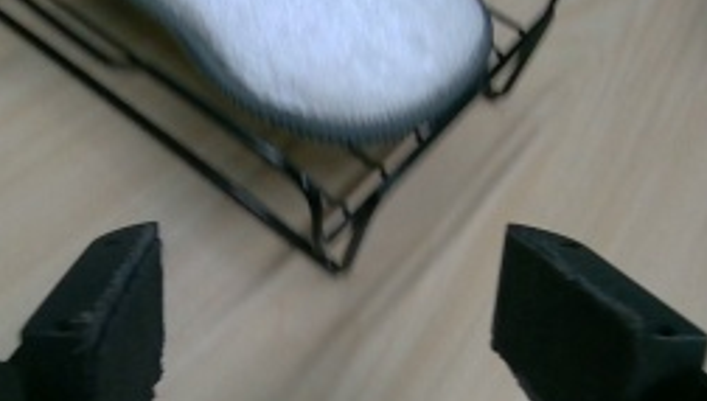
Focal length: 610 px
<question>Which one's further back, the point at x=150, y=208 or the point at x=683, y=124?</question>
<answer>the point at x=683, y=124</answer>
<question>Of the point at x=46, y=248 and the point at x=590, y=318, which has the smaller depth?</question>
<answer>the point at x=590, y=318</answer>
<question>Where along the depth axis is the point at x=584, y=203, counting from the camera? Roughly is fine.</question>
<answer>23 centimeters</answer>
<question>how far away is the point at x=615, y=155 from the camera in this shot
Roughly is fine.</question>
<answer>25 centimeters</answer>
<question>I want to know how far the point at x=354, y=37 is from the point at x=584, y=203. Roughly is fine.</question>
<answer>11 centimeters</answer>
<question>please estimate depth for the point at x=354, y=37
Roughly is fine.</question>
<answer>18 centimeters</answer>
